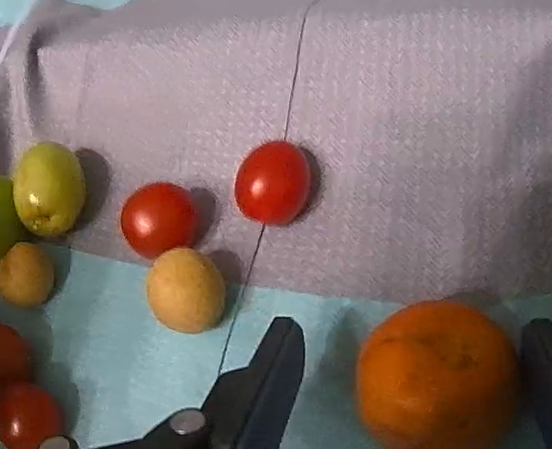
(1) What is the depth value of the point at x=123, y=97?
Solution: 8.4 in.
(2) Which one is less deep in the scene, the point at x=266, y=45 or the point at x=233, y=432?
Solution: The point at x=233, y=432.
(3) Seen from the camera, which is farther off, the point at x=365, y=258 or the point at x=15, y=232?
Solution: The point at x=15, y=232.
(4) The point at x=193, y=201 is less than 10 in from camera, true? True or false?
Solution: True.
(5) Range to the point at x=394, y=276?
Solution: 5.9 in.
